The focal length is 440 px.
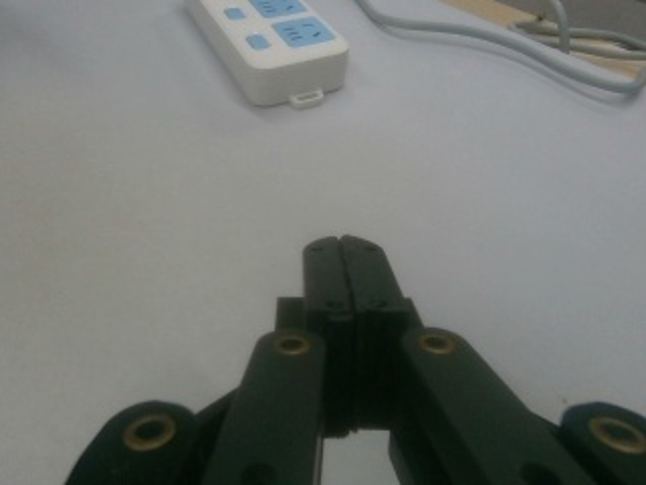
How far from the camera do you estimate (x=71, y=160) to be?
9.57 inches

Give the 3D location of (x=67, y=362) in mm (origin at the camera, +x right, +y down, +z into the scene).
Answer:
(-104, 49, 173)

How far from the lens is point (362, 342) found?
0.081 metres

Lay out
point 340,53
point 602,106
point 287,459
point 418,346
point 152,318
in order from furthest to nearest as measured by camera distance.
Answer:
point 602,106 → point 340,53 → point 152,318 → point 418,346 → point 287,459

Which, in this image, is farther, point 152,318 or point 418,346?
point 152,318

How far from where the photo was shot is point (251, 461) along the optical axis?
49 millimetres

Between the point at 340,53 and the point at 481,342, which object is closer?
the point at 481,342

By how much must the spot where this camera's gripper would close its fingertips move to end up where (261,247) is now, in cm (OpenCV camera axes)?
(-3.4, -0.4, 10.5)

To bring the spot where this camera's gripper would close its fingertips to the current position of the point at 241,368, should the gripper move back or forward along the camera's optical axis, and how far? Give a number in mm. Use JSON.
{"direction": "forward", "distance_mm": 66}

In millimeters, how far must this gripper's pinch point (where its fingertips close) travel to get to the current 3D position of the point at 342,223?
121

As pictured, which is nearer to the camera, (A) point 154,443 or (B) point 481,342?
(A) point 154,443

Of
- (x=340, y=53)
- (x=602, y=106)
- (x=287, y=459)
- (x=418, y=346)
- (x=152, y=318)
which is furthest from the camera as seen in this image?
(x=602, y=106)

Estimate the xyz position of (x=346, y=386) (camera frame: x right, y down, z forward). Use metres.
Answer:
(0.004, 0.027, 0.081)

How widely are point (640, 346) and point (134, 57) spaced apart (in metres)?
0.352

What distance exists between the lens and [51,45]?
315 millimetres

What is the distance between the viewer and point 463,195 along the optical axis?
0.829 feet

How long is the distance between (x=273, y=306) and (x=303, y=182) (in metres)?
0.081

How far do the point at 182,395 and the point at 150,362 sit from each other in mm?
20

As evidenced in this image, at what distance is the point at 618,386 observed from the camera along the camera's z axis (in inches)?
7.49

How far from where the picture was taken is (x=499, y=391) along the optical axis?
0.203ft

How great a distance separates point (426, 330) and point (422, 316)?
0.422ft

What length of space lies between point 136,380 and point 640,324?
0.226 meters

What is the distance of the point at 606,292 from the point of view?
220mm

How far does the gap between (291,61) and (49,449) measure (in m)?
0.235

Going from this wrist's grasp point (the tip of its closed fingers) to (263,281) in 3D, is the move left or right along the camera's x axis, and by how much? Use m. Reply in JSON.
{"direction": "left", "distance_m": 0.031}

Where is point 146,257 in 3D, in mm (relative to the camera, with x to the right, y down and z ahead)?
(-85, 7, 207)

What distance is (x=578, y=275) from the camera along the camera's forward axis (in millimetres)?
225
